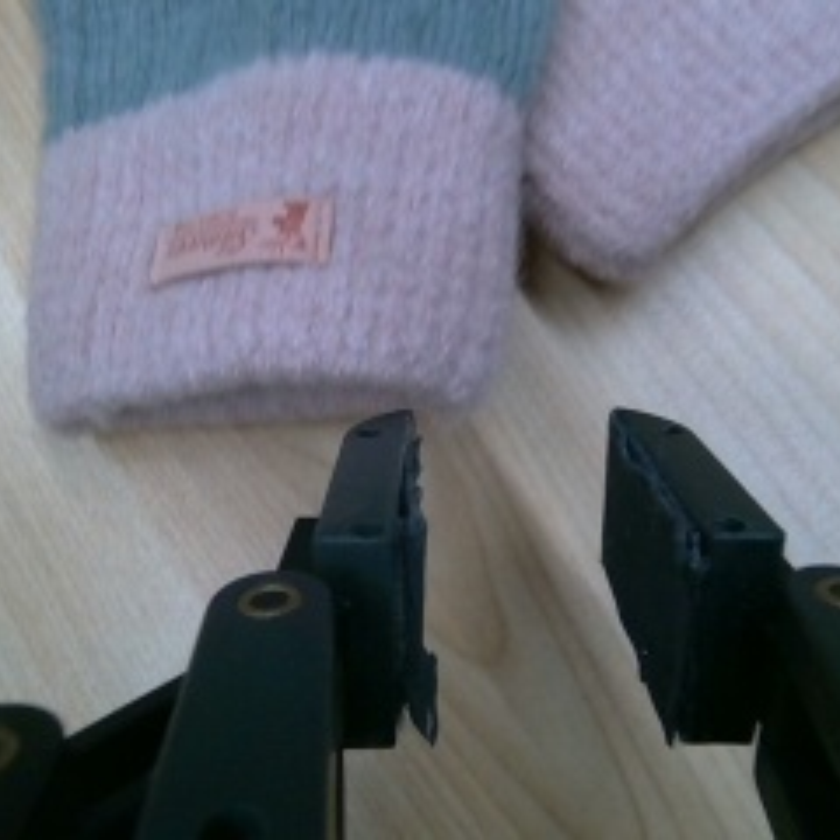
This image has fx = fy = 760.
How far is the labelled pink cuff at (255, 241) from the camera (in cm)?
12.9
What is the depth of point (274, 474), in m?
0.131
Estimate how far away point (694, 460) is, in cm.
8.2
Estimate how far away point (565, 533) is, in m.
0.128
